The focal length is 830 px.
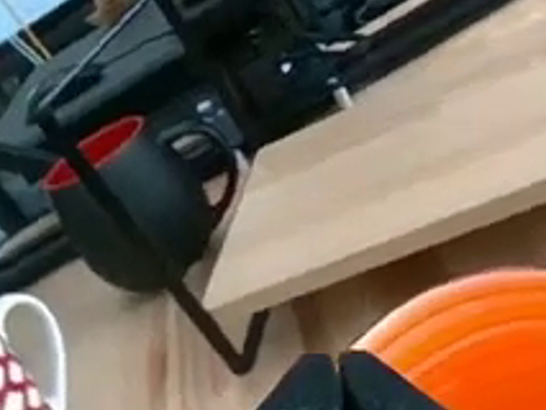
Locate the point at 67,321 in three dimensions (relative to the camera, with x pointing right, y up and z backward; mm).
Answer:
(-163, -93, -657)

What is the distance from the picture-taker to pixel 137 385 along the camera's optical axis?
0.510 m

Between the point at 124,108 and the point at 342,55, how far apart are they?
398 millimetres

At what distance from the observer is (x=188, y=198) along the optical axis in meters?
0.579

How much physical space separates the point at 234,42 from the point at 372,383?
0.655 meters

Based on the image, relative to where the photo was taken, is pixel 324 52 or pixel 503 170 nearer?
pixel 503 170

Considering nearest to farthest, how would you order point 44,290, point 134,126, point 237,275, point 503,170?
point 503,170 < point 237,275 < point 134,126 < point 44,290

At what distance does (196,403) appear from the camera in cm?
45.8

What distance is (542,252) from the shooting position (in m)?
0.409

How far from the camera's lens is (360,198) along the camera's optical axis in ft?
1.508

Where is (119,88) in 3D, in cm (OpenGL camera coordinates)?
(-19.5, 14.7, -106.1)

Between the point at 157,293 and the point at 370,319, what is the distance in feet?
0.725

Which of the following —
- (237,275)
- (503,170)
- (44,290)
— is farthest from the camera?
(44,290)

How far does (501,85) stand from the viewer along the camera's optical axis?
0.484m

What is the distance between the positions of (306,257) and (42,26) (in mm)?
2941

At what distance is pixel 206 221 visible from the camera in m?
0.599

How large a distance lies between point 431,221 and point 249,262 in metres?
0.113

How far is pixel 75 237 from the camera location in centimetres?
58.9

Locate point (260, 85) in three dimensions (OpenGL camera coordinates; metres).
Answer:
(-0.012, 0.105, -0.745)

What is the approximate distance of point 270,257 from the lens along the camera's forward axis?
1.497ft

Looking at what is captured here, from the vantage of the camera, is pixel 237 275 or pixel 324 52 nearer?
pixel 237 275

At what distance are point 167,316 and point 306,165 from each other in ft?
0.469
